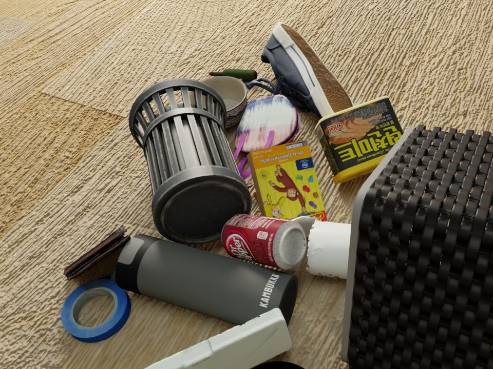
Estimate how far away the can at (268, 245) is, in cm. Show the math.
Opposite edges: (221, 235), (306, 247)
Actual span parallel to the image plane ≈ 11.6 cm
Span in the image = √((306 − 221)² + (247 − 235)²) = 86 px
Focal length ≈ 470 px
Distance from the camera = focal length × actual span ÷ span in the image = 470 × 11.6 ÷ 86 = 63.4 cm
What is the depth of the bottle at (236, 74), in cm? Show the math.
Opposite edges: (209, 74), (257, 76)
Actual span parallel to the image plane ≈ 10.2 cm
Span in the image = √((257 − 209)² + (76 − 74)²) = 48 px
Distance from the camera = focal length × actual span ÷ span in the image = 470 × 10.2 ÷ 48 = 99.9 cm
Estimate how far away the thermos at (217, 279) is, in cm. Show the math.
Opposite edges: (118, 258), (294, 308)
Actual span parallel to the image plane ≈ 24.9 cm
Span in the image = √((294 − 118)² + (308 − 258)²) = 183 px
Distance from the camera = focal length × actual span ÷ span in the image = 470 × 24.9 ÷ 183 = 64.0 cm
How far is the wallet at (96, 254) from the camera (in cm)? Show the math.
Opposite edges: (64, 274), (126, 231)
Actual span parallel to the image plane ≈ 11.0 cm
Span in the image = √((126 − 64)² + (274 − 231)²) = 75 px
Distance from the camera = focal length × actual span ÷ span in the image = 470 × 11.0 ÷ 75 = 68.9 cm
